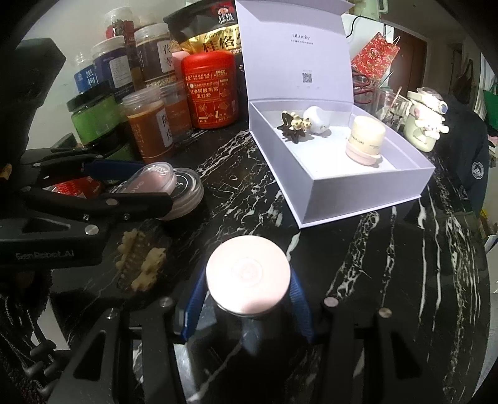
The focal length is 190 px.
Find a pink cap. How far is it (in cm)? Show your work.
Position in the image: (248, 271)
Edge pixels: (206, 275), (290, 275)
Size in the image = 290 - 206 = 84 px
Actual size ~ 4.8 cm
Distance = focal length * actual size / size in the image = 190 * 4.8 / 84 = 10.9 cm
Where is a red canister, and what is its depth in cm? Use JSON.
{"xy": [210, 73], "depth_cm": 25.2}
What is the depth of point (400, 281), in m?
0.13
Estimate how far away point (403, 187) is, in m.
0.18
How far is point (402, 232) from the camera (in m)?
0.17
